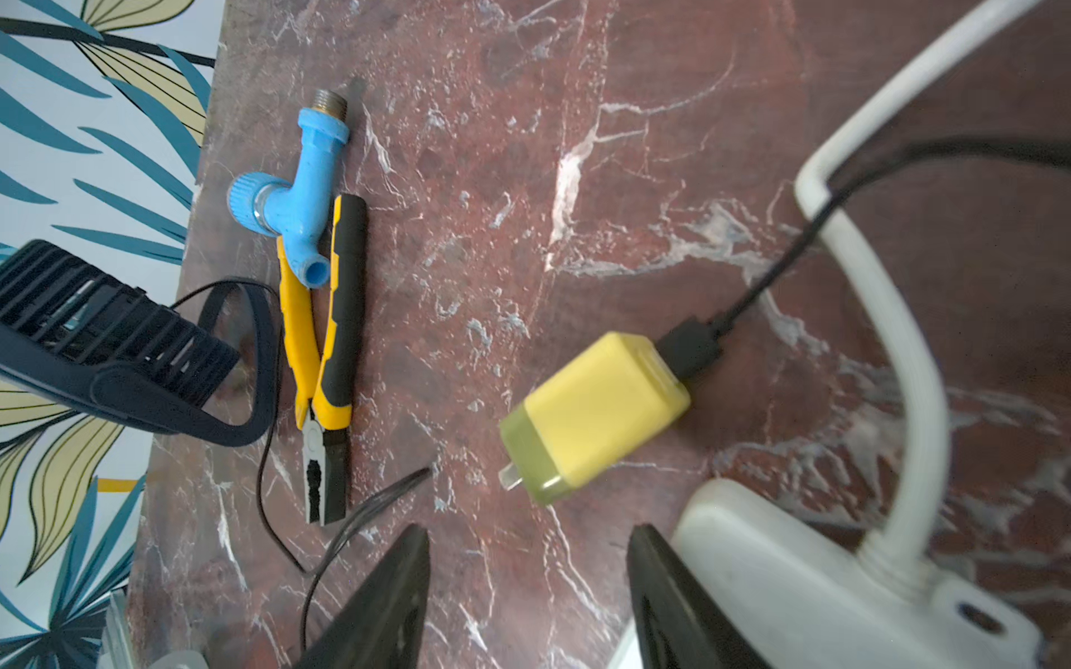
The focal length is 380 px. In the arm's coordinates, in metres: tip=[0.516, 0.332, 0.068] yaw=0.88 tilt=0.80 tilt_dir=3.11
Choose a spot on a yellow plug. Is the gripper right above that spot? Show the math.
Yellow plug: pixel (615, 396)
Going straight down, the gripper lands at: (600, 498)
Gap right in the image ≈ 0.021 m
Gap up in the image ≈ 0.036 m
Image right, in the arm's axes = (cos(yaw), sin(yaw)) = (cos(0.88), sin(0.88)) = (0.637, 0.771)
Image up, in the arm's axes = (-sin(yaw), cos(yaw)) = (-0.771, 0.637)
Move = gap right × image right + gap up × image up = 0.021 × (0.637, 0.771) + 0.036 × (-0.771, 0.637) = (-0.014, 0.039) m
New position = tip + move = (0.516, 0.332) + (-0.014, 0.039) = (0.502, 0.371) m
Length of the move = √((-0.014)² + 0.039²) = 0.041 m
Lined up (within 0.02 m)? 0.041 ≥ 0.02, so no
